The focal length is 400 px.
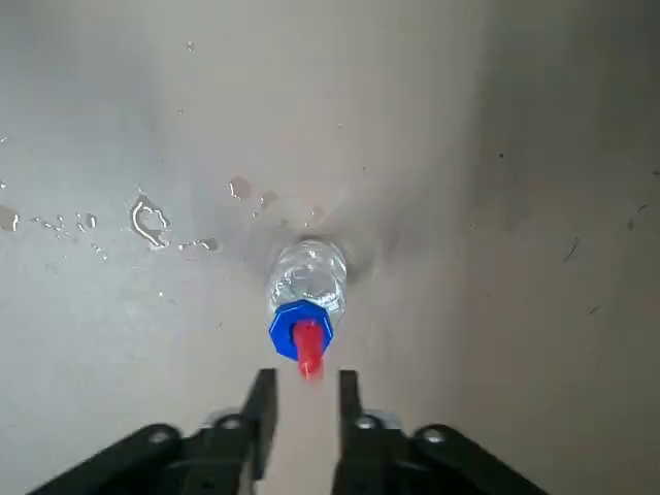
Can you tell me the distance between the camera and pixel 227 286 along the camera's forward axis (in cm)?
33.4

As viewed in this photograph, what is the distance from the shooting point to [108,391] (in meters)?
0.367

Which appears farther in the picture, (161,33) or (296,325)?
(161,33)

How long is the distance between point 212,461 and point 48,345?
0.353 meters

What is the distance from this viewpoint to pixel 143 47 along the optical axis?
0.927 ft

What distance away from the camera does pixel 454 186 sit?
30.4 cm

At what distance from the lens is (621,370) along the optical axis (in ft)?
1.138

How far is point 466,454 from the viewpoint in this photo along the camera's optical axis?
0.308 ft

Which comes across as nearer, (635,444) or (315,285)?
(315,285)

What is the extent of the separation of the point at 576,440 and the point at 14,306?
1.709 ft

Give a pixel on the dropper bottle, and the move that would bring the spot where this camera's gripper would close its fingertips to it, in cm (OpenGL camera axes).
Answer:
(308,277), offset (-0.6, 3.6, -11.1)

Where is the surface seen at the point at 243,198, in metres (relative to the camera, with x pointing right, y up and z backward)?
(-0.068, 0.040, -0.312)

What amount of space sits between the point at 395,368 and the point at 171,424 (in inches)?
8.58

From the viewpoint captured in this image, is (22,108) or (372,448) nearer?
(372,448)

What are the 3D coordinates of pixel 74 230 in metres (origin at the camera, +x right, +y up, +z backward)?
(-0.209, 0.015, -0.323)

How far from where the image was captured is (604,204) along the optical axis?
306mm

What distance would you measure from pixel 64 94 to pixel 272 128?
0.156 meters

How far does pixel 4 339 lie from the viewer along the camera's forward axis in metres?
0.354
